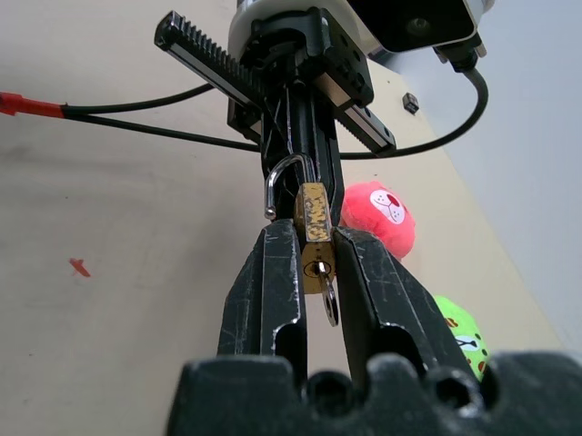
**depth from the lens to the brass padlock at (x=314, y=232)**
Around 97mm.

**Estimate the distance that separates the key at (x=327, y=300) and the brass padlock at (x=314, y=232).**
Around 22mm.

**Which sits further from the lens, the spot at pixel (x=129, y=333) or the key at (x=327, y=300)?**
The spot at pixel (x=129, y=333).

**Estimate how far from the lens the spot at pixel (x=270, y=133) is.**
Around 148mm.

